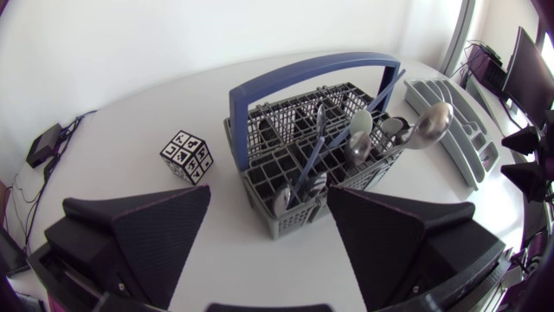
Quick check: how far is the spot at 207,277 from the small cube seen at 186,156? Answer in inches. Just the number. 7.4
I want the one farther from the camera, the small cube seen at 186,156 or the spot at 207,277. small cube seen at 186,156
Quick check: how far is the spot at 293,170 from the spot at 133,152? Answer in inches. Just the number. 14.7
